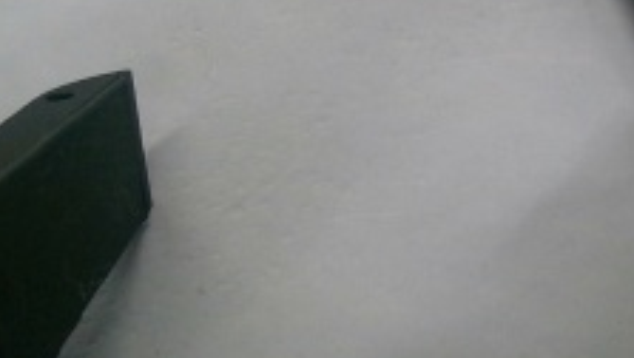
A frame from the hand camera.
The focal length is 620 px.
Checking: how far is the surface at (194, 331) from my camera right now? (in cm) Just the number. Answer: 9.3
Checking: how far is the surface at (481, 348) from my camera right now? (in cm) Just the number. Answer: 8.8
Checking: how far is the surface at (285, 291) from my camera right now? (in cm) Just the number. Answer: 9.3
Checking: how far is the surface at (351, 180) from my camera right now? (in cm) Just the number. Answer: 9.8
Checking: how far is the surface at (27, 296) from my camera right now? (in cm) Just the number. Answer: 6.7
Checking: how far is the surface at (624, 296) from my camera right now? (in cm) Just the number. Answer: 8.7
